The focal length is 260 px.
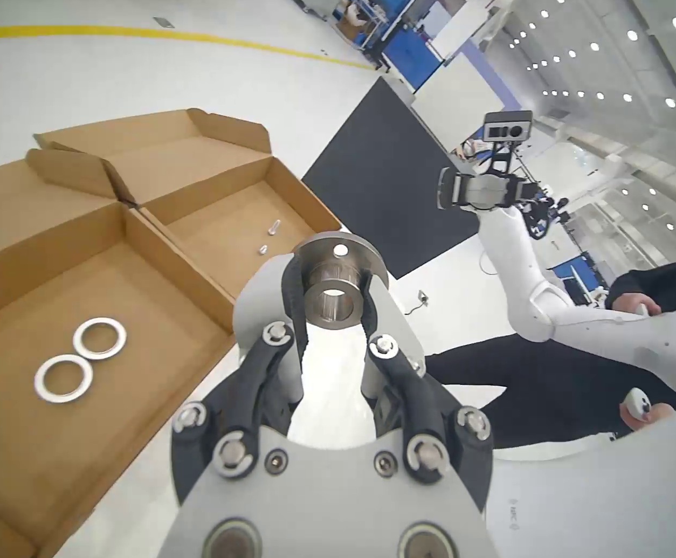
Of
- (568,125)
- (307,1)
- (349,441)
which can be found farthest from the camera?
(568,125)

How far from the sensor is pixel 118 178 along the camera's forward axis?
0.31 metres

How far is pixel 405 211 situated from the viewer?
3.908 feet

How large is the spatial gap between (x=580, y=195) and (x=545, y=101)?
2335 mm

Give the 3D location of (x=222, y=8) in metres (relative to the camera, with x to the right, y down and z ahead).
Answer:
(-1.177, -2.775, 2.424)

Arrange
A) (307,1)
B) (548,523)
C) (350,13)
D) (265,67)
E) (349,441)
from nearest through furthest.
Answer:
(548,523) < (349,441) < (265,67) < (307,1) < (350,13)

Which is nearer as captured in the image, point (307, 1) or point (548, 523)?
point (548, 523)

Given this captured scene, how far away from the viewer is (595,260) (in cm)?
478.7

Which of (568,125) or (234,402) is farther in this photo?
(568,125)

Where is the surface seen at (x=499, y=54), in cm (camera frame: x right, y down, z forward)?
(348.3, -484.5, 528.6)

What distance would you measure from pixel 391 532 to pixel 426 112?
4.144 feet

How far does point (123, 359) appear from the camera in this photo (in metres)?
0.29

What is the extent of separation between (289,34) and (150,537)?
465.3 centimetres

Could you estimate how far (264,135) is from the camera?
1.753 feet

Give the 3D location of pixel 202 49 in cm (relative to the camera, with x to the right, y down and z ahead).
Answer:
(-106.6, -180.8, 189.7)

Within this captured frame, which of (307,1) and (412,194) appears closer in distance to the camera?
(412,194)

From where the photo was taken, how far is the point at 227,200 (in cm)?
49.6

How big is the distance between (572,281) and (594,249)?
727 mm

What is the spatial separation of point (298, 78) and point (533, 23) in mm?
5653

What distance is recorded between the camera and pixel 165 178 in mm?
379

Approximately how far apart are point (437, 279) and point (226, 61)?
2.73 m

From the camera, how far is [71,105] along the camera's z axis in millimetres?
1035

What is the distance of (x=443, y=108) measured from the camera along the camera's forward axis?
1.00m
